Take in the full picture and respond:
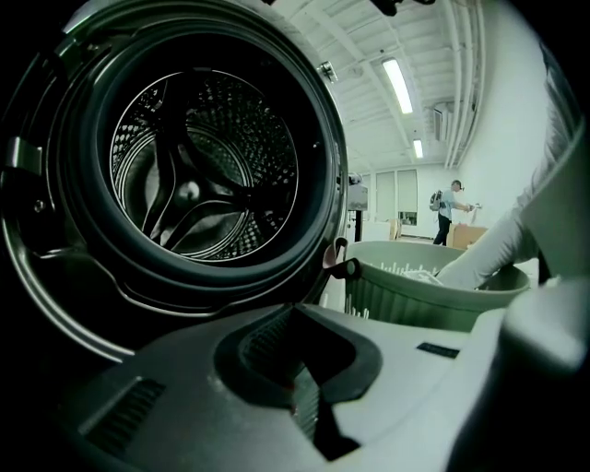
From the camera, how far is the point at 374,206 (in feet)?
15.760

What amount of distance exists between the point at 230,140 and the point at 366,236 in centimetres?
287.8

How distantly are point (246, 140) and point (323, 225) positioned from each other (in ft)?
1.457

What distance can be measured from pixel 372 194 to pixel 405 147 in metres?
2.134

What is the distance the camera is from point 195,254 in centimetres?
45.0

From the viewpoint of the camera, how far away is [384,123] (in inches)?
88.88

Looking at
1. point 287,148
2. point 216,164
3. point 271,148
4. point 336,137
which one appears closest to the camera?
point 336,137

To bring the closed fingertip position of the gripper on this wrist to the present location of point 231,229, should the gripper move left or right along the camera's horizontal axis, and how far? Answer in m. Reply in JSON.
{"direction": "left", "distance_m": 0.269}

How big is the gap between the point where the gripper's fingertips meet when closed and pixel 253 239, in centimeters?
43.4

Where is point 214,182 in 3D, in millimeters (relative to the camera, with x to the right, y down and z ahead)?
(-309, -207, 485)

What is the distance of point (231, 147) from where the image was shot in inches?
19.38

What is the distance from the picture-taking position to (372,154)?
145.22 inches

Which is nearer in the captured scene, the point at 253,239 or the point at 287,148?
the point at 287,148

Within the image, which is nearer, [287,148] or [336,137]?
[336,137]

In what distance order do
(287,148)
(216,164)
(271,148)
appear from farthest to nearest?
1. (216,164)
2. (271,148)
3. (287,148)

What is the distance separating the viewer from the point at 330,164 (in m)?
0.272

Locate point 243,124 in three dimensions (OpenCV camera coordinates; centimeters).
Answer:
(-16.9, -38.1, 38.8)

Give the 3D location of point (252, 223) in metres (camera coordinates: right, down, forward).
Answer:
(-0.170, -0.050, 0.562)

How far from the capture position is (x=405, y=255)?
312 mm

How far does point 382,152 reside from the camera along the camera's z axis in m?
3.450

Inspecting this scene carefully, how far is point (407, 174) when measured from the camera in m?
3.935

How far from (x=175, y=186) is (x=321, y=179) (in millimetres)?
463

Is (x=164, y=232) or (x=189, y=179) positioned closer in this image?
(x=164, y=232)

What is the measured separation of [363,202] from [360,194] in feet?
0.205

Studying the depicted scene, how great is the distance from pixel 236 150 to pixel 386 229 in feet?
10.170

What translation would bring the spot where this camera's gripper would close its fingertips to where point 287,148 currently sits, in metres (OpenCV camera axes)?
(-0.023, -0.279, 0.217)
